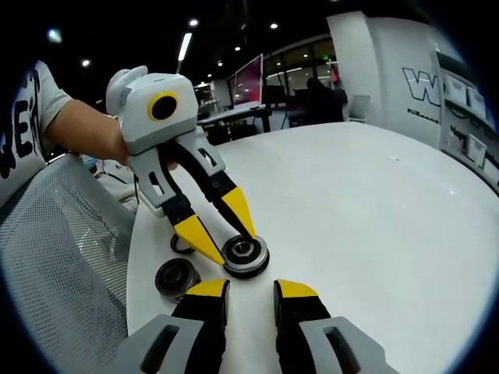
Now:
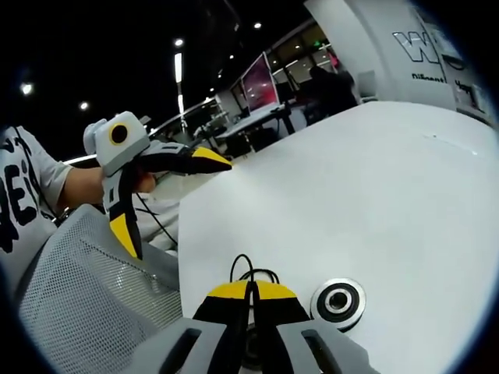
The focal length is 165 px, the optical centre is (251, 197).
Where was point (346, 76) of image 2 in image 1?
[341, 94]
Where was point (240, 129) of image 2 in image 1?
[219, 119]
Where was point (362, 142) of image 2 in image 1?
[323, 151]
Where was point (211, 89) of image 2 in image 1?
[209, 75]
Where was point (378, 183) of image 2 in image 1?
[318, 183]
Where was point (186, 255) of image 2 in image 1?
[144, 211]
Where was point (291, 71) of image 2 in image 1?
[291, 76]
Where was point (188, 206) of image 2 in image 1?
hidden
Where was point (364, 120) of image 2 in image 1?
[336, 135]
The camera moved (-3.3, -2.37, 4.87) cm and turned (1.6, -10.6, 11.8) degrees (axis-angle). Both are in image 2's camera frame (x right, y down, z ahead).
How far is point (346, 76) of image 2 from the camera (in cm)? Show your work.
Same point in image 1: (341, 94)
Lens distortion: too large to triangulate
Estimated depth: about 134.8 cm
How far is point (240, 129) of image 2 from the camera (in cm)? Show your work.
Same point in image 1: (219, 119)
Lens distortion: too large to triangulate
Estimated depth: about 52.5 cm
